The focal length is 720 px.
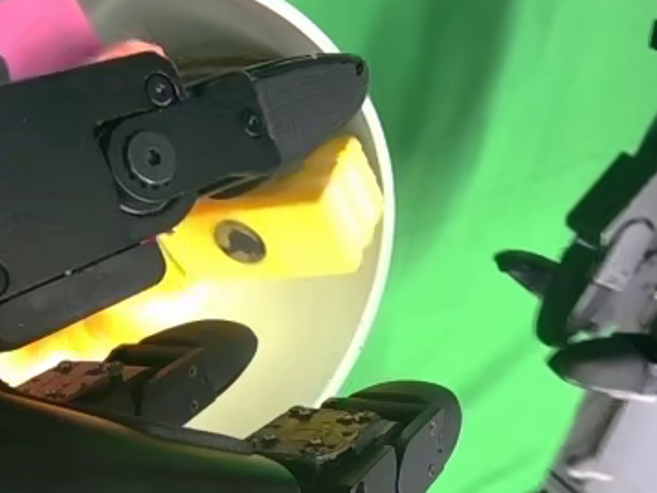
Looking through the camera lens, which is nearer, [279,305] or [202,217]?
[202,217]

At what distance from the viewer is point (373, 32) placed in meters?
0.332

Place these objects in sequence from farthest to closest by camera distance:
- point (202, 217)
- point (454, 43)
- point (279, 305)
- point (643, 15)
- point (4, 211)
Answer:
point (643, 15), point (454, 43), point (279, 305), point (202, 217), point (4, 211)

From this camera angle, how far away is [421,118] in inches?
14.83

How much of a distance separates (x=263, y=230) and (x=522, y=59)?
9.96 inches

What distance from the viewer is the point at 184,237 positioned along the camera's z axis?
223 millimetres

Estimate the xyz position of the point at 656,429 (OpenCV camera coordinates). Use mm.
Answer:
(1041, 585, 2233)

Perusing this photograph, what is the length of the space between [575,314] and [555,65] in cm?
19.8

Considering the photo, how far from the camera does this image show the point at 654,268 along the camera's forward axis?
29.2cm

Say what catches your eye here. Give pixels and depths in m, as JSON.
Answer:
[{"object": "bowl", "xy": [320, 317], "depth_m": 0.269}]

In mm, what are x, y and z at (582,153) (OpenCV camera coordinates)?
(169, -61, 486)

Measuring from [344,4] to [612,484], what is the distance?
8.110 ft

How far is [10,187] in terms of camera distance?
0.232 feet

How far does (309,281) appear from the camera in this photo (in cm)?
27.1

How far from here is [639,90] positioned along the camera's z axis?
1.630 feet

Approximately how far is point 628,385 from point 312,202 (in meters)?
0.161

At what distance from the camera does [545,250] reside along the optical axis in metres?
0.511

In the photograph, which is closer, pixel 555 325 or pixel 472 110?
pixel 555 325
